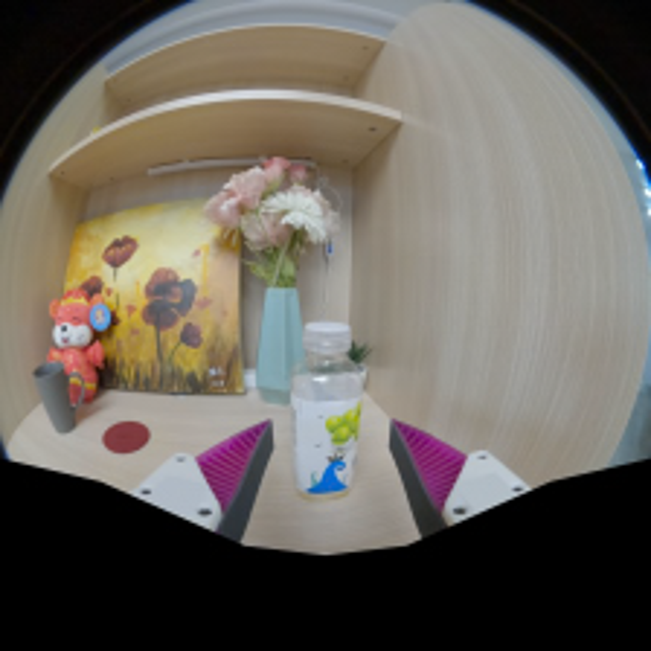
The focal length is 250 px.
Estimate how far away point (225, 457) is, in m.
0.105
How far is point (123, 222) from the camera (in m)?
0.394
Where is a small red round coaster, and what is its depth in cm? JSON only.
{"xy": [126, 437], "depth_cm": 25.7}
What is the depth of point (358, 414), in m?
0.215
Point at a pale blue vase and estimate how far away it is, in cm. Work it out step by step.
Position in the image: (280, 329)
Edge pixels: (280, 289), (280, 402)
Apparent size = 402 - 289 = 113 px
Real size ≈ 19.4 cm
Distance = focal length × real size / apparent size = 250 × 19.4 / 113 = 42.9 cm
